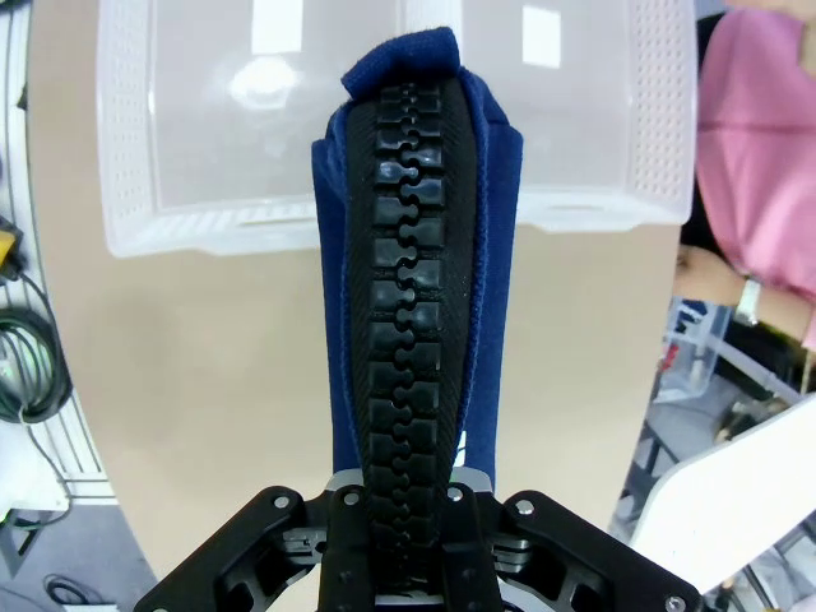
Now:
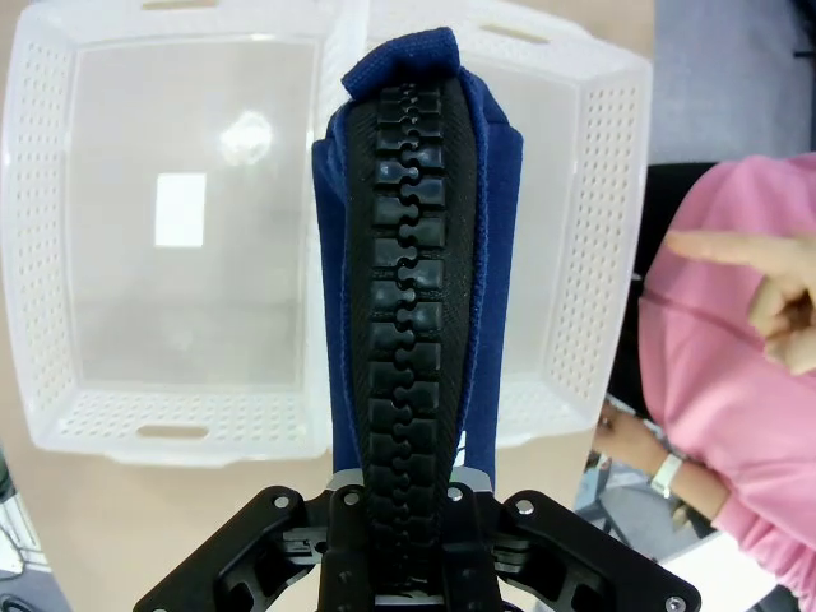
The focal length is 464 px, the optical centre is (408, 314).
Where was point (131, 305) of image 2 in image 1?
[223, 116]
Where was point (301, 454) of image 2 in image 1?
hidden
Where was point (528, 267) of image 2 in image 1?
[603, 82]
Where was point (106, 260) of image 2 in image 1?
[196, 74]
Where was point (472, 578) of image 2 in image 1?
on the gripper
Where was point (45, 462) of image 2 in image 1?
[106, 323]
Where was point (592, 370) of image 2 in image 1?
[678, 166]
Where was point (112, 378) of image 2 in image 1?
[196, 198]
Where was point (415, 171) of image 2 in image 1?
moved
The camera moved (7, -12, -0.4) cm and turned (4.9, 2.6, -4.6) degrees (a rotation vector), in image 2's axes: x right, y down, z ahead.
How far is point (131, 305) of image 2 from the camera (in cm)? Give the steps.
Same point in image 1: (223, 116)
Lens distortion: too large to triangulate
Depth ~ 30.1 cm
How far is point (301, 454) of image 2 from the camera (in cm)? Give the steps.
Same point in image 1: hidden, so can't triangulate
Depth ~ 28.8 cm
